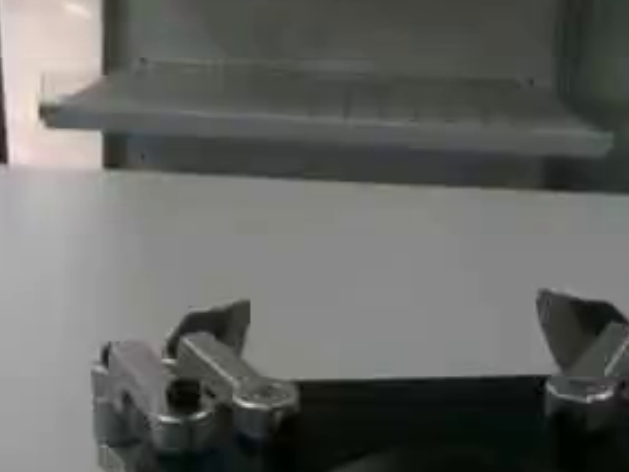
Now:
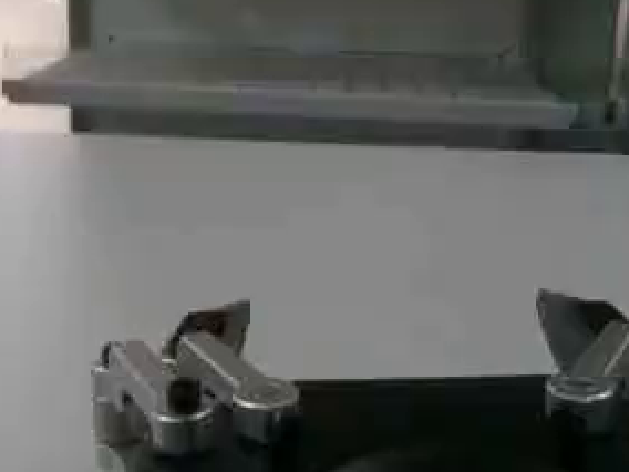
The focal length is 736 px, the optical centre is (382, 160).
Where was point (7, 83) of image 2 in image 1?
[44, 108]
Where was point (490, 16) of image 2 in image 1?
[522, 41]
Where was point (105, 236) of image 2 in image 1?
[163, 281]
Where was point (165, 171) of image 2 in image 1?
[215, 209]
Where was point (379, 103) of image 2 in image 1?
[414, 130]
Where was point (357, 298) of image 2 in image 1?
[426, 353]
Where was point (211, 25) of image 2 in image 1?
[243, 48]
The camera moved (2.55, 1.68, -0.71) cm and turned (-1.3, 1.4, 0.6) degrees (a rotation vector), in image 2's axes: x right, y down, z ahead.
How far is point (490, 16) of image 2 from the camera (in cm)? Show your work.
Same point in image 1: (522, 41)
Lens distortion: small
Corrected for the turn = (522, 41) rotated by (1.3, -1.4, -0.6) degrees = (503, 23)
Parallax in x = 503 − 490 = 13 px
Pixels from centre = 503 − 382 = 121 px
Depth = (focal length × move right − pixels from centre × move ahead) / parallax = (736 × 2.55 − 121 × (-0.71)) / 13 = (1876.8 − (-85.91)) / 13 = 1962.71 / 13 = 151.0 cm
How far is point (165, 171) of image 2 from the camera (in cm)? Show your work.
Same point in image 1: (215, 209)
Lens distortion: small
Corrected for the turn = (215, 209) rotated by (1.3, -1.4, -0.6) degrees = (197, 194)
Parallax in x = 197 − 165 = 32 px
Pixels from centre = 197 − 382 = -185 px
Depth = (focal length × move right − pixels from centre × move ahead) / parallax = (736 × 2.55 − (-185) × (-0.71)) / 32 = (1876.8 − 131.35) / 32 = 1745.45 / 32 = 54.5 cm
